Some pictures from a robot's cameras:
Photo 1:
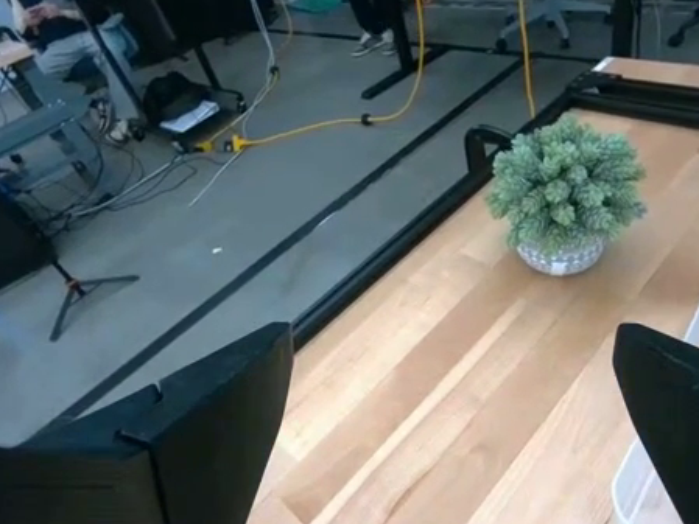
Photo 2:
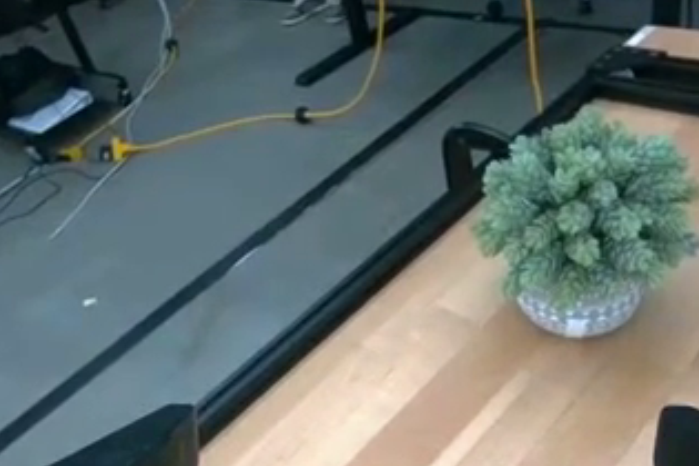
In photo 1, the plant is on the right.
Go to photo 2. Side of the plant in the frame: right.
